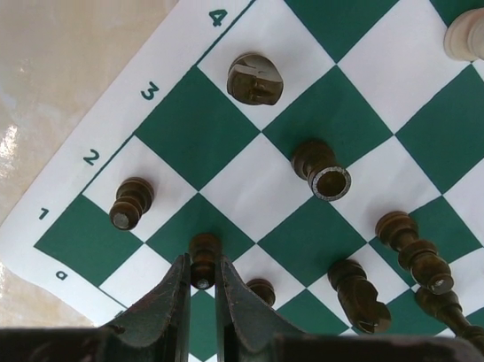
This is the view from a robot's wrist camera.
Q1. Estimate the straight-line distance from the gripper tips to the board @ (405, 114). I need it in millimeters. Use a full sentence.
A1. From the end effector fingertips to the board @ (405, 114) it is 101mm.

